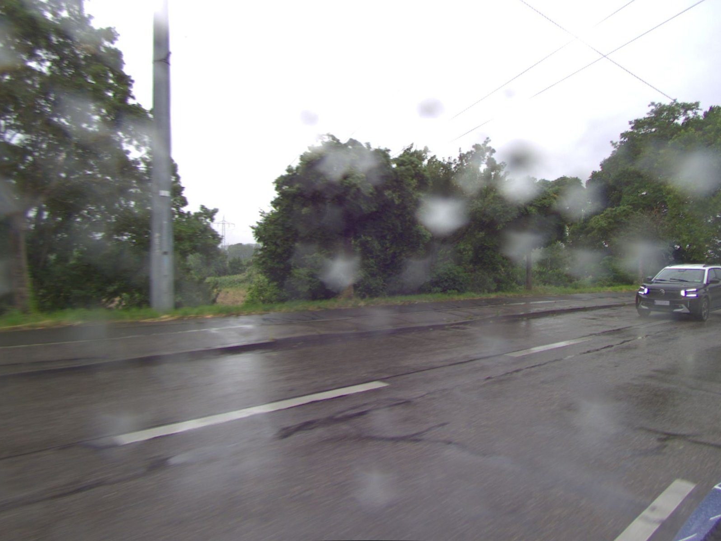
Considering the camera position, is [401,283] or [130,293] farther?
[401,283]

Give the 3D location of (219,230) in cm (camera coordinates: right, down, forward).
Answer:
(-451, -123, 1440)

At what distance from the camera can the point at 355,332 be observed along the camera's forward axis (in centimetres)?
959

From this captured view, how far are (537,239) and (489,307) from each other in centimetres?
692

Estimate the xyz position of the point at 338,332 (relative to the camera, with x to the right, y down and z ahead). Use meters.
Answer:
(-0.44, 1.23, 9.27)

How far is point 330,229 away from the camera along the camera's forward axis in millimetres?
14016

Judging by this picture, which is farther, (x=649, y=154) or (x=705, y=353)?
(x=649, y=154)

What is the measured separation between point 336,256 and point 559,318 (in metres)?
9.53

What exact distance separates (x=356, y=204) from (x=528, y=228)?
31.9 feet

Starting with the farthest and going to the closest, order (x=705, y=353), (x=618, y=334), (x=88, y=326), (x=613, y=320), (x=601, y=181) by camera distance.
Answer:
(x=601, y=181)
(x=613, y=320)
(x=618, y=334)
(x=88, y=326)
(x=705, y=353)

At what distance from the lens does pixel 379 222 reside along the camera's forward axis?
1429 centimetres

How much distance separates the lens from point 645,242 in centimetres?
2544

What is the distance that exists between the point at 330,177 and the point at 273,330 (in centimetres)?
477

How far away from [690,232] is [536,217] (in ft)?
65.3

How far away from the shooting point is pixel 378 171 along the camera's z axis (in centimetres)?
1280

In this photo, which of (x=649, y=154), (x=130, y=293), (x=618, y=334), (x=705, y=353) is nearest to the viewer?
(x=705, y=353)

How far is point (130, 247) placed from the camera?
13.4 m

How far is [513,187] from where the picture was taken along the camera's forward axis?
1781 cm

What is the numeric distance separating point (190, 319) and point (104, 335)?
90.6 inches

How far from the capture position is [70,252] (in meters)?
14.8

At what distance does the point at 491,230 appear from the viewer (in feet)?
64.4

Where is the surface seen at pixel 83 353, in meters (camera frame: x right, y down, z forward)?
(-4.27, 1.24, 7.02)

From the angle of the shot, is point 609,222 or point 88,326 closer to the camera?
point 88,326
